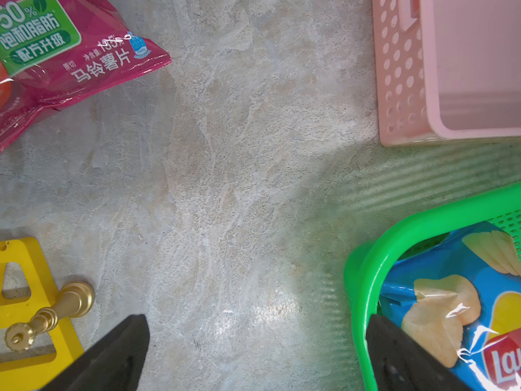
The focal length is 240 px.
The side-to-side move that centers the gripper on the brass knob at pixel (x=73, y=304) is 0.160 m left.
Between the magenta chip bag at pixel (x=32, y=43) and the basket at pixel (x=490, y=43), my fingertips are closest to the magenta chip bag.
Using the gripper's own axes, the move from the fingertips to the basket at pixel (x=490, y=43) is 0.259 m right, 0.102 m up and 0.243 m forward.
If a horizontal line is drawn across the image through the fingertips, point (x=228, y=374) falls below it.
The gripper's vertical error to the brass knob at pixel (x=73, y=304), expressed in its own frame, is 0.089 m down.
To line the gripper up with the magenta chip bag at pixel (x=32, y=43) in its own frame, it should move 0.157 m left and 0.097 m up.
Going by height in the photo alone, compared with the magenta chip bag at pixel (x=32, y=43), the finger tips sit lower.
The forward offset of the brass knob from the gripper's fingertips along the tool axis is 0.077 m.
